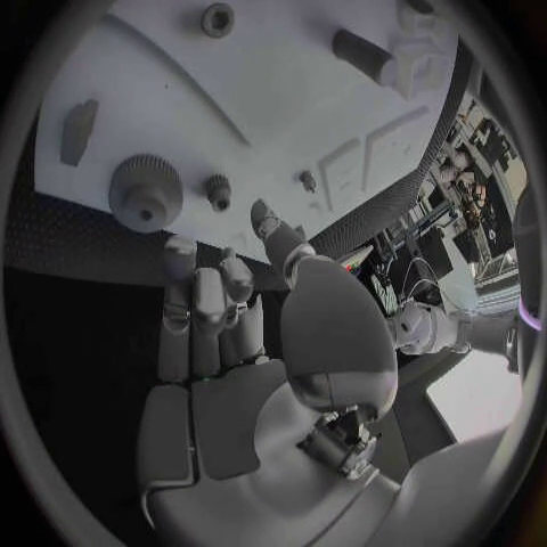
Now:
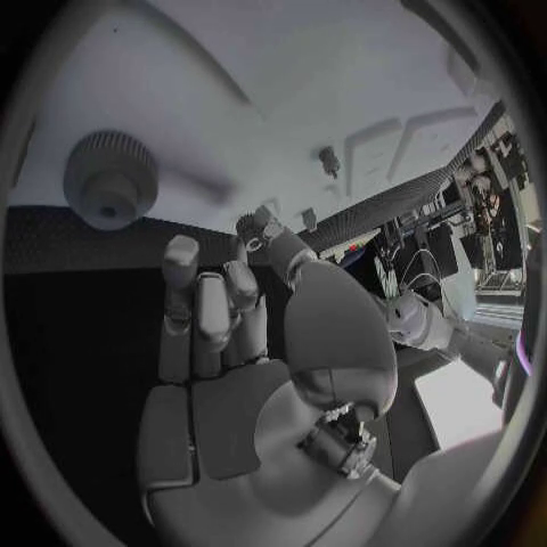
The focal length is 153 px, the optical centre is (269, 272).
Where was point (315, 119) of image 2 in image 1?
[293, 150]
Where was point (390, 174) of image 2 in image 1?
[364, 186]
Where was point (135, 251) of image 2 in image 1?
[150, 263]
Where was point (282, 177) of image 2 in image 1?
[273, 197]
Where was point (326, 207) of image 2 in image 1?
[314, 224]
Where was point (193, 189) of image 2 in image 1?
[207, 207]
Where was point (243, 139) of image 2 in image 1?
[244, 169]
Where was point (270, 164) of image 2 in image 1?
[264, 187]
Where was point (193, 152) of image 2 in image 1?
[210, 177]
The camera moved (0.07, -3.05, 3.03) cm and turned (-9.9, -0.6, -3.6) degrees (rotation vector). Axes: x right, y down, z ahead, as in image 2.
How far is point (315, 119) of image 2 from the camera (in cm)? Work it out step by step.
Match in image 1: (293, 150)
Lens distortion: too large to triangulate
Estimated depth ≈ 7.7 cm
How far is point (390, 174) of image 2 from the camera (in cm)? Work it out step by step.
Match in image 1: (364, 186)
Lens distortion: too large to triangulate
Estimated depth ≈ 15.5 cm
